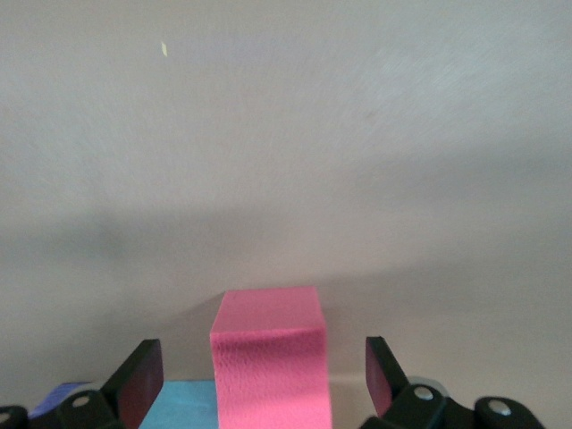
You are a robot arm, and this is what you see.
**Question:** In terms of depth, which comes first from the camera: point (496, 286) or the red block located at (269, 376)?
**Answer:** The red block located at (269, 376) sits closer.

